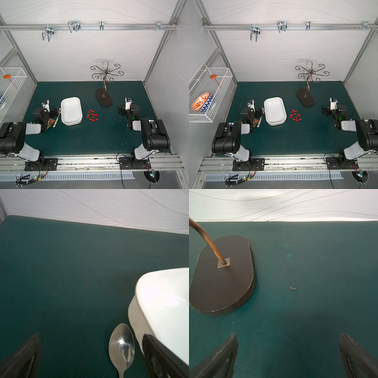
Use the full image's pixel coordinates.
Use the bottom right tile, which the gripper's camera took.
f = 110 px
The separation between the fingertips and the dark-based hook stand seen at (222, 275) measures 19.4 centimeters.
